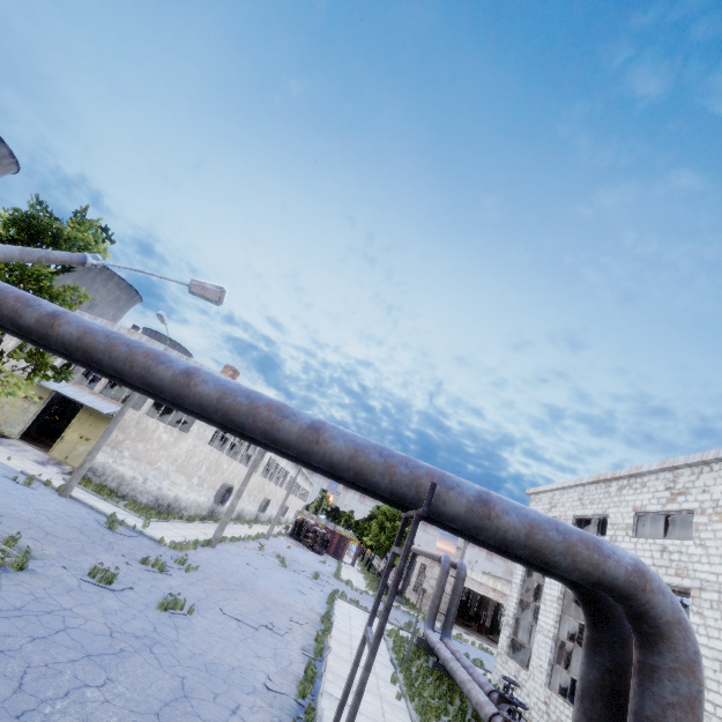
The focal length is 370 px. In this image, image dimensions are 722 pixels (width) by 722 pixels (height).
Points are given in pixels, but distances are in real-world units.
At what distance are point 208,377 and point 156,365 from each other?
714mm

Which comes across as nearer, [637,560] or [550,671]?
[637,560]

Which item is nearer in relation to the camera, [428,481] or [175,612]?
[428,481]

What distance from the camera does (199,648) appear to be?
9.86m

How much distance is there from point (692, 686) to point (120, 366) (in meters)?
7.42

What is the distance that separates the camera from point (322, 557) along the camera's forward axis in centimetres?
4588

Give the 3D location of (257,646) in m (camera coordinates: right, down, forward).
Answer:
(-3.33, 9.15, 11.68)

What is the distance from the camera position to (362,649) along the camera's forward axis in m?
4.72

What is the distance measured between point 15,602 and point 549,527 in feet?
36.7

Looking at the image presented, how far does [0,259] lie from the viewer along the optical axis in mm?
6247

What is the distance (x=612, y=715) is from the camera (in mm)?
4336

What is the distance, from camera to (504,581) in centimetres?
7135

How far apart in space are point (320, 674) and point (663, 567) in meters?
12.3

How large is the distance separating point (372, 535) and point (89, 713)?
116ft

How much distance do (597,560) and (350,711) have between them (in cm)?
308

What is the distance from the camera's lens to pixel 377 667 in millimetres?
14988

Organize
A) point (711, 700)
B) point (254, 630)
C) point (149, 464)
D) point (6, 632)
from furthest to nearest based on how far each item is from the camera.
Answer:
1. point (149, 464)
2. point (254, 630)
3. point (711, 700)
4. point (6, 632)

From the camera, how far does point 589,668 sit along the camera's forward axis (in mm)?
4663

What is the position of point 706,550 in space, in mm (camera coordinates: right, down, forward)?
(10895, 6018, 11703)

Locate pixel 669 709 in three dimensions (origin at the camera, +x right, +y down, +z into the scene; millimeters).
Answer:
(3054, 3469, 3653)

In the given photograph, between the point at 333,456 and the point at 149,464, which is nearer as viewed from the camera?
the point at 333,456

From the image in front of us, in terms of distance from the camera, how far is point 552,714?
600 inches

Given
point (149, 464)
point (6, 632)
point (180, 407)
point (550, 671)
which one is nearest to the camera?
point (180, 407)
